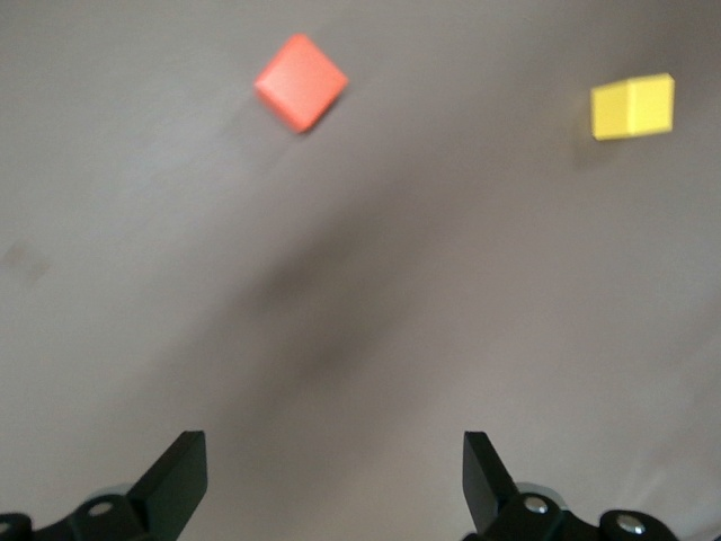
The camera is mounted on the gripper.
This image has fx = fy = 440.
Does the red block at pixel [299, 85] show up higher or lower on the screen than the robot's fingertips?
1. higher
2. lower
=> 1
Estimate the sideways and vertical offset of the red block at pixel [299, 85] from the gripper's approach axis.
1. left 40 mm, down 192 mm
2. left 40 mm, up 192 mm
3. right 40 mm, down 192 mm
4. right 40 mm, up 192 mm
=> 2
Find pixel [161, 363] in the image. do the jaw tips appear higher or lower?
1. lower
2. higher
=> 1
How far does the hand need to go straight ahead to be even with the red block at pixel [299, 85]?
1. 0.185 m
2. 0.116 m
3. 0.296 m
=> 1
